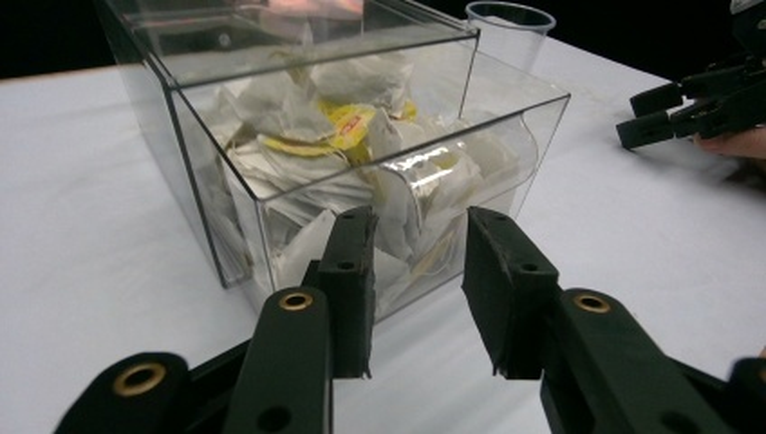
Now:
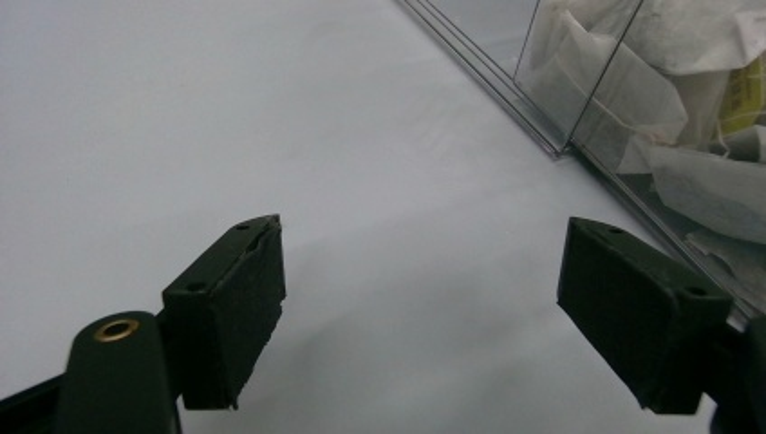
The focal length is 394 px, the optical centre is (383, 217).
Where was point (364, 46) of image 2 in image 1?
[110, 198]
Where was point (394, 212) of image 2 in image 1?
[69, 351]
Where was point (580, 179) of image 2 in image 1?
[243, 303]
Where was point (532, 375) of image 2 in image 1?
out of view
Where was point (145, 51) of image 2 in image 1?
out of view
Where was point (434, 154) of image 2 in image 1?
[129, 293]
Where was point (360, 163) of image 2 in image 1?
[57, 309]
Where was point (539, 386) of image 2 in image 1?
out of view
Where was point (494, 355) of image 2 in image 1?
out of view
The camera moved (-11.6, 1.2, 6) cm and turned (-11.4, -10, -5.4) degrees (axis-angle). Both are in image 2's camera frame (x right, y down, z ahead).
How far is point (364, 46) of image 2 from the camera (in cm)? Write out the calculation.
Match in image 1: (110, 198)
Lens distortion: small
Corrected for the turn = (110, 198) rotated by (11.4, 10, 5.4) degrees = (201, 102)
Disparity in x = 201 − 364 = -163 px
Pixels from centre = 201 − 383 = -182 px
Depth = (focal length × move right − pixels from centre × move ahead) / disparity = (394 × (-11.6) − (-182) × 6) / (-163) = (-4570.4 − (-1092)) / (-163) = -3478.4 / (-163) = 21.3 cm
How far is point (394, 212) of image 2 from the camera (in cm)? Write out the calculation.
Match in image 1: (69, 351)
Lens distortion: small
Corrected for the turn = (69, 351) rotated by (11.4, 10, 5.4) degrees = (171, 236)
Disparity in x = 171 − 394 = -223 px
Pixels from centre = 171 − 383 = -212 px
Depth = (focal length × move right − pixels from centre × move ahead) / disparity = (394 × (-11.6) − (-212) × 6) / (-223) = (-4570.4 − (-1272)) / (-223) = -3298.4 / (-223) = 14.8 cm
